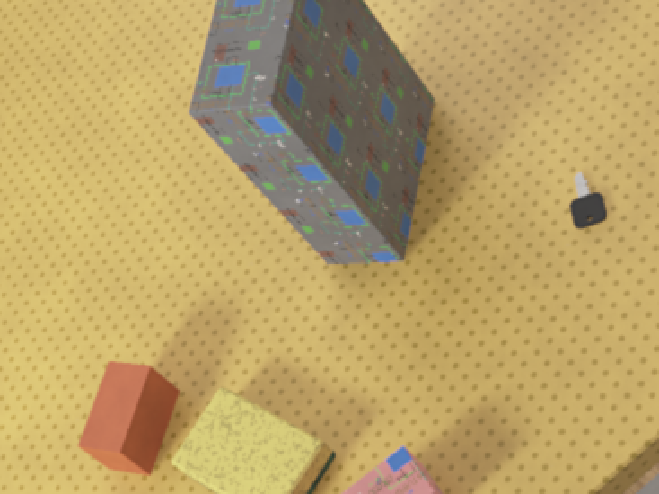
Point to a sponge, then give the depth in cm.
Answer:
(254, 458), 134.7 cm

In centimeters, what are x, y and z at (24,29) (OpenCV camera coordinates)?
(-27.9, -19.9, 171.5)

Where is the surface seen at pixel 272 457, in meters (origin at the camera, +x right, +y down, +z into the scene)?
(-0.041, 0.150, 1.341)

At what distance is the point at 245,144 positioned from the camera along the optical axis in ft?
4.225

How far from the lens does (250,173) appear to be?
1.324 metres

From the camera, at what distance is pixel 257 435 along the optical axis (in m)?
1.356

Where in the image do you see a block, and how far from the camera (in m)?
(130, 417), 1.387 m

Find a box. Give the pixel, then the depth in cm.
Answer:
[313, 99], 128.6 cm

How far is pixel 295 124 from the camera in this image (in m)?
1.261

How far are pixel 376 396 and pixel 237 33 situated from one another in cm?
28.2

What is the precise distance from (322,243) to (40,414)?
276 mm

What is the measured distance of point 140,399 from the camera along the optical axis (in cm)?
139.5

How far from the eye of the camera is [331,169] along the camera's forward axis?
4.282 ft

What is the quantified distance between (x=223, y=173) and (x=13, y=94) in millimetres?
263

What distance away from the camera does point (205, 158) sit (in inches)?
60.69

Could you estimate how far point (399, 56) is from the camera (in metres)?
1.412
